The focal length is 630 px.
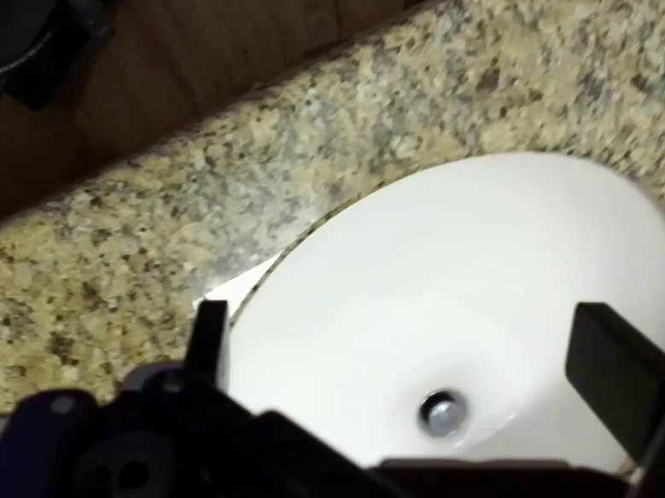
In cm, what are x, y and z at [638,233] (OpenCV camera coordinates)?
(23.8, -1.2, 50.7)

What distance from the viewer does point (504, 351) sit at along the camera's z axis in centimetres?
53.7

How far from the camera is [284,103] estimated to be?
411 mm

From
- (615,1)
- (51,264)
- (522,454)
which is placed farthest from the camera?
(522,454)

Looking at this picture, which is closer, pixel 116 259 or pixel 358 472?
pixel 358 472

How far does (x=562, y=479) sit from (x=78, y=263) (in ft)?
1.215

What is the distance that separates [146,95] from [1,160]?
30.4 centimetres

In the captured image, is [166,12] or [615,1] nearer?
[615,1]

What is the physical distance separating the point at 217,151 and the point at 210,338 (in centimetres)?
29.3

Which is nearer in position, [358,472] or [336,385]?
[358,472]

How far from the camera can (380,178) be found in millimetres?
443

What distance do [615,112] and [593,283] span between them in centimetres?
14.0

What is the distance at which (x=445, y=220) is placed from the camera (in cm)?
47.1

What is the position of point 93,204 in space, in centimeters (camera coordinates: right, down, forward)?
(-15.6, -2.9, 39.8)

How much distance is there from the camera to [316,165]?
0.428 m

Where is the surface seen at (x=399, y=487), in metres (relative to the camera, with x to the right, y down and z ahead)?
(0.009, 0.031, 0.083)

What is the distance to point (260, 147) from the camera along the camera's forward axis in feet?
1.362

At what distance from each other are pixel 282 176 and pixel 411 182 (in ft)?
0.305

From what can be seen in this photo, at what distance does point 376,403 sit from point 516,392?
0.415 ft

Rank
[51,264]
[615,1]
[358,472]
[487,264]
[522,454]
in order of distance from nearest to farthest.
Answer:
1. [358,472]
2. [51,264]
3. [615,1]
4. [487,264]
5. [522,454]

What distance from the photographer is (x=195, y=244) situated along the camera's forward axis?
422 mm

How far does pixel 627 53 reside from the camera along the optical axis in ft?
1.503

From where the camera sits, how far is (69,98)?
117.1 centimetres
